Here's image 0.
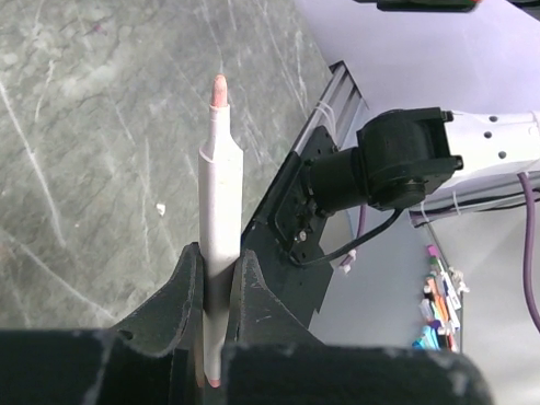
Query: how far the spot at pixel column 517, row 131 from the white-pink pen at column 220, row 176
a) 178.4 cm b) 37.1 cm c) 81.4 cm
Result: b
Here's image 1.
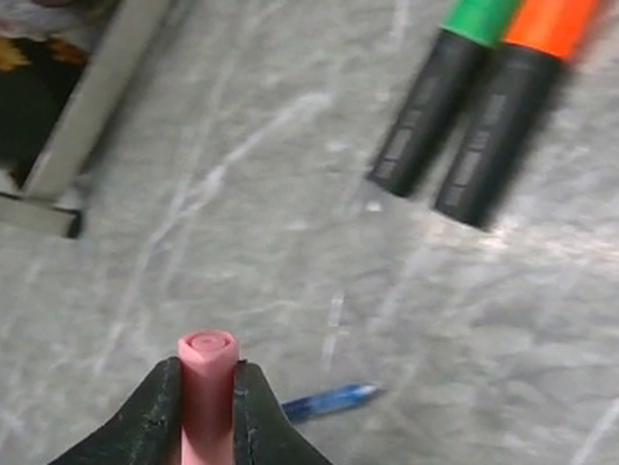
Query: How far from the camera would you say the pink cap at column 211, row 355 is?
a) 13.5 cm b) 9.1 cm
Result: a
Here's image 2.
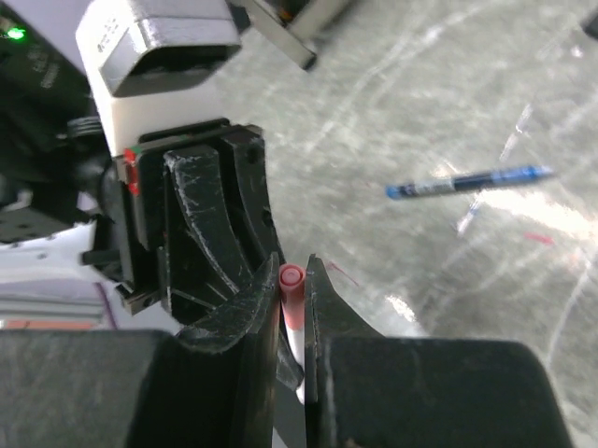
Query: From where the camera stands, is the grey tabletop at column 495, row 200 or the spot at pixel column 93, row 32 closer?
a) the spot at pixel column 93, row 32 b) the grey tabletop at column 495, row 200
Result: a
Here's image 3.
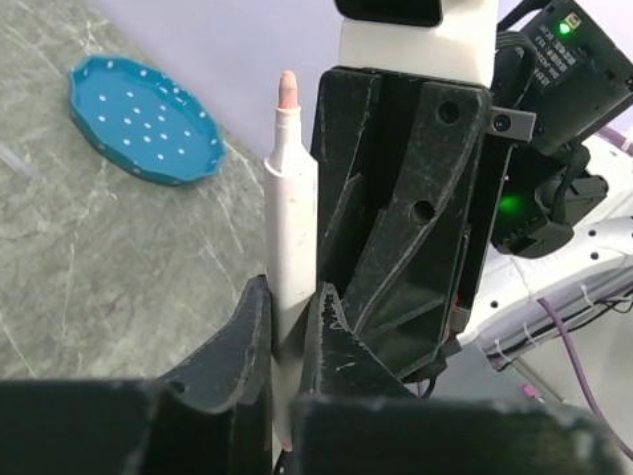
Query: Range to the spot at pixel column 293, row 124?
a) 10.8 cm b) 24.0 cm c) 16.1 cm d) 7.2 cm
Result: a
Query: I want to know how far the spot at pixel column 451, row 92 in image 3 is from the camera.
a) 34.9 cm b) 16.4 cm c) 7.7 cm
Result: b
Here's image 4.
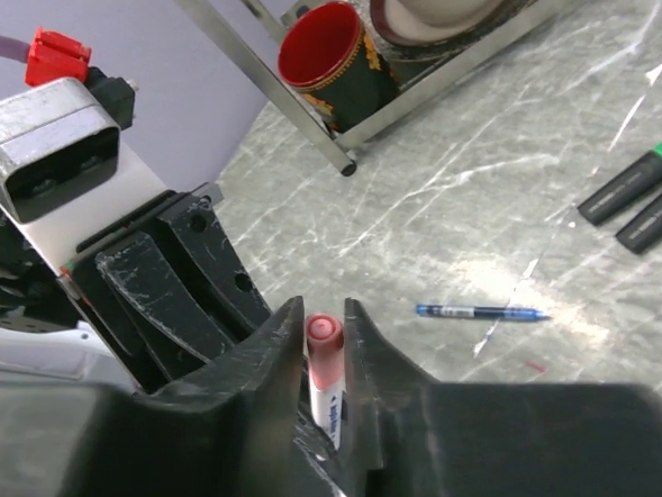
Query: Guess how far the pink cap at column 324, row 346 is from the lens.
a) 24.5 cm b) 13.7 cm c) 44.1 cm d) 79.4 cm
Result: b
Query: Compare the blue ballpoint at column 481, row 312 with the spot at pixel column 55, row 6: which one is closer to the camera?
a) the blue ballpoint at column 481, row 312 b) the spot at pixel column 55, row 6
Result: a
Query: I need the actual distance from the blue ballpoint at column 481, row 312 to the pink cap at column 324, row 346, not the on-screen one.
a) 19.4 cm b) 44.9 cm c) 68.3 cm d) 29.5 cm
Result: d
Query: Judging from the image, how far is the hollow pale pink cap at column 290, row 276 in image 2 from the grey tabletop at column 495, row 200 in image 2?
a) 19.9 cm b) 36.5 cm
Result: a
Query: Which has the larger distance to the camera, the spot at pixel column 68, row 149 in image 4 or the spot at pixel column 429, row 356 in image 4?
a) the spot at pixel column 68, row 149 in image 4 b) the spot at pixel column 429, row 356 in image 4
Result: b
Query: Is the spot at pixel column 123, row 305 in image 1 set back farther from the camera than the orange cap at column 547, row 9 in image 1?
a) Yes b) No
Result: a
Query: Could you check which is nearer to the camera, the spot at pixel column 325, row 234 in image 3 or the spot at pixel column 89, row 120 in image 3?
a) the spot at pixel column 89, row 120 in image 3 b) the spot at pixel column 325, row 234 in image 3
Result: b
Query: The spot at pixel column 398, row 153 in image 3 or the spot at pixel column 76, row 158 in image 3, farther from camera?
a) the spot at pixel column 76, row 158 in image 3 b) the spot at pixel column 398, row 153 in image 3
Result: a
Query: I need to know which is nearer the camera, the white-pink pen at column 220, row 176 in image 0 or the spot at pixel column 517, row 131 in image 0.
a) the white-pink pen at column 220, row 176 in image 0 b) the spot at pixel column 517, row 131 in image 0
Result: a
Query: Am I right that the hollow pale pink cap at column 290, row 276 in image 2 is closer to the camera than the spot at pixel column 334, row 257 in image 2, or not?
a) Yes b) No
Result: a
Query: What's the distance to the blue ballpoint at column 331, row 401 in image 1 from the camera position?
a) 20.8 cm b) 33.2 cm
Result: b
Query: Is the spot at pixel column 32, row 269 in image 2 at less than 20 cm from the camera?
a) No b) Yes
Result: a
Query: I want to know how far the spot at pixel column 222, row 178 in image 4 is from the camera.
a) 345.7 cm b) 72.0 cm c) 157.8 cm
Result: b
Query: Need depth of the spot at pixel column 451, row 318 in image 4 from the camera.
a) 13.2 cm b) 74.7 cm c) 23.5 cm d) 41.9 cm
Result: d
